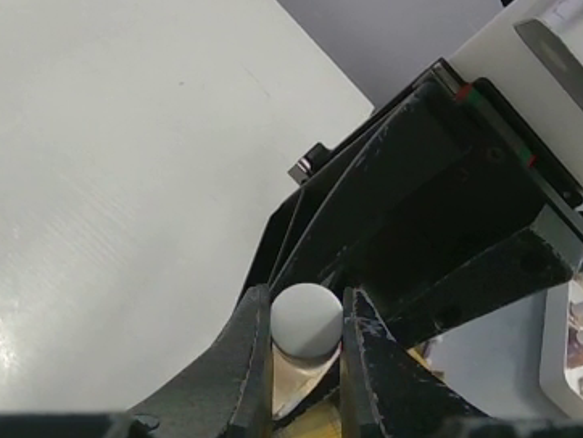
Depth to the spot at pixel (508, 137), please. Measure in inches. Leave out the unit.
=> 7.3
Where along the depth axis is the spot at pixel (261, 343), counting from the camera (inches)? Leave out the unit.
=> 4.2
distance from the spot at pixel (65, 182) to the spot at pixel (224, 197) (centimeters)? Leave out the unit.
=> 14.6
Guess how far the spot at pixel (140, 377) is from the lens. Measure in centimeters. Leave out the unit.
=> 45.4
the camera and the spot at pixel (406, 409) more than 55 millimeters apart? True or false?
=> true
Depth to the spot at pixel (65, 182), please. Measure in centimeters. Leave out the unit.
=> 47.9
